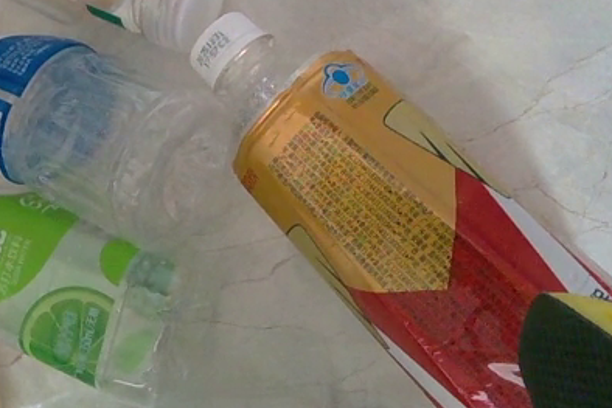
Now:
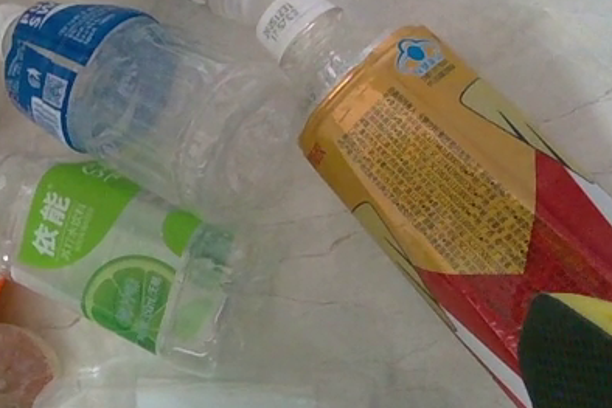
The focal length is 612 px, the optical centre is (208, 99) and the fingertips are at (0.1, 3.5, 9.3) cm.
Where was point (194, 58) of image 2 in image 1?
[129, 86]
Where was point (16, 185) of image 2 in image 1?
out of view
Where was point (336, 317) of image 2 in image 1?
[277, 341]
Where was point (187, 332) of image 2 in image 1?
[129, 364]
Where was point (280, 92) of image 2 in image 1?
[214, 118]
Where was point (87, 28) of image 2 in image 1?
[22, 59]
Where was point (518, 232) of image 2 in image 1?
[441, 248]
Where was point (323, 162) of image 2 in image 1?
[257, 186]
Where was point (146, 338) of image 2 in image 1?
[85, 372]
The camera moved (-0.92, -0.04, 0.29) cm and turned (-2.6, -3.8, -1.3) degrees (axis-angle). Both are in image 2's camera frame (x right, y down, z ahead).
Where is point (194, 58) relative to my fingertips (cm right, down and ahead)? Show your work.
Match in image 1: (129, 86)
Lens distortion: small
Corrected for the turn = (129, 86) rotated by (2.6, 3.8, 1.3) degrees = (170, 57)
Parallax in x = 170 - 194 = -24 px
Pixels from centre = 170 - 208 = -38 px
Depth = (focal length * move right - pixels from centre * move ahead) / parallax = (612 * (-0.92) - (-38) * 0.29) / (-24) = (-563.04 - (-11.02)) / (-24) = -552.02 / (-24) = 23.0 cm
Right of the camera = (x - centre x) * depth / focal length = (194 - 208) * 23.0 / 612 = -0.5 cm
Down from the camera = (y - centre y) * depth / focal length = (58 - 99) * 23.0 / 612 = -1.5 cm
From the fingertips = (right, down, depth) - fingertips = (-0.5, -1.5, 23.0) - (0.1, 3.5, 9.3) = (-0.6, -5.0, 13.7) cm
Is that point where the fingertips would close? no
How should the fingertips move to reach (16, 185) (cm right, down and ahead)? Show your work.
Match in image 1: out of view, so can't triangulate
Depth ≈ 26.2 cm
Right of the camera = (x - centre x) * depth / focal length = (16 - 208) * 26.2 / 612 = -8.2 cm
Down from the camera = (y - centre y) * depth / focal length = (185 - 99) * 26.2 / 612 = 3.7 cm
From the fingertips = (right, down, depth) - fingertips = (-8.2, 3.7, 26.2) - (0.1, 3.5, 9.3) = (-8.3, 0.2, 16.9) cm
Is that point where the fingertips would close? no
